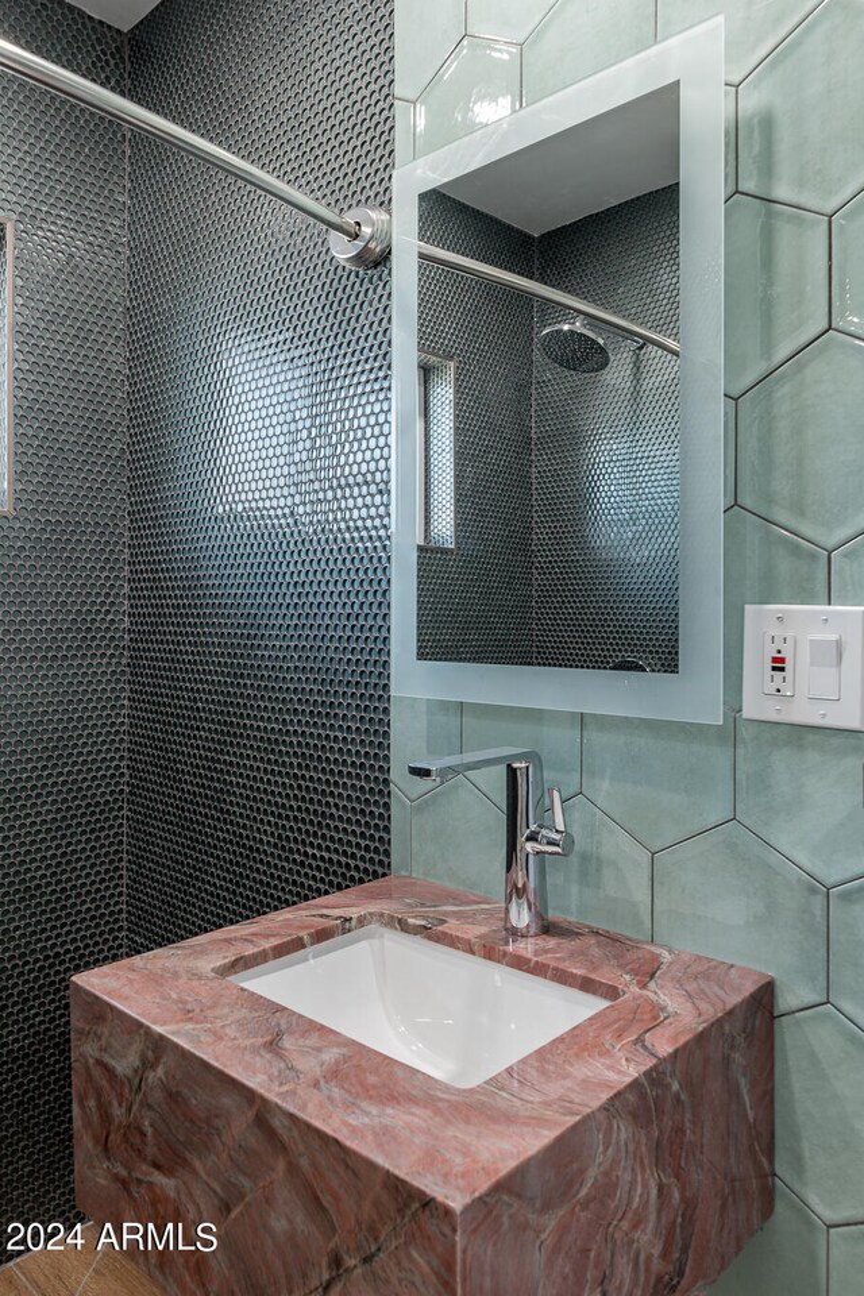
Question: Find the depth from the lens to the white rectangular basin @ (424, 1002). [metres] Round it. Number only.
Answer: 1.4

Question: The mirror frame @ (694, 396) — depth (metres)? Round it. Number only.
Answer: 1.3

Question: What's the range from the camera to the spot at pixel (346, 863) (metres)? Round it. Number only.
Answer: 1.8

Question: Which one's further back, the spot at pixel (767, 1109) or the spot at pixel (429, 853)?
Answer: spot at pixel (429, 853)

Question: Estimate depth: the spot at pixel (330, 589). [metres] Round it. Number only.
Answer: 1.8

